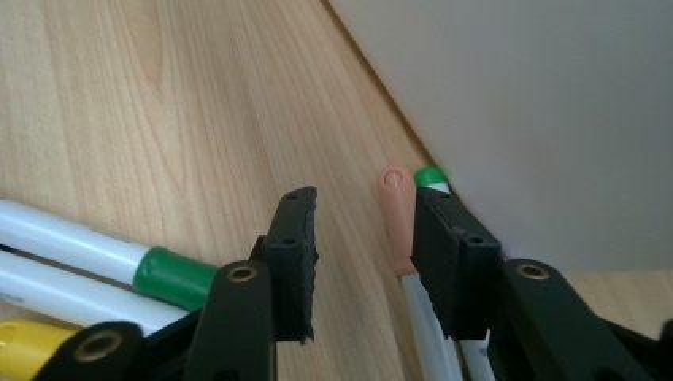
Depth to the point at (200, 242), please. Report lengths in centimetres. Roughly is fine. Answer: 14 cm
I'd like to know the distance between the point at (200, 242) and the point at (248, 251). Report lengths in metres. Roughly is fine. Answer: 0.02 m
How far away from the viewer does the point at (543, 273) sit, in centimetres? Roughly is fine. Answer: 7 cm
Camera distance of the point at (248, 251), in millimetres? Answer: 141 mm
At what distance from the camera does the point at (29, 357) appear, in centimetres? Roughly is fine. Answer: 11 cm
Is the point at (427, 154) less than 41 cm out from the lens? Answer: yes
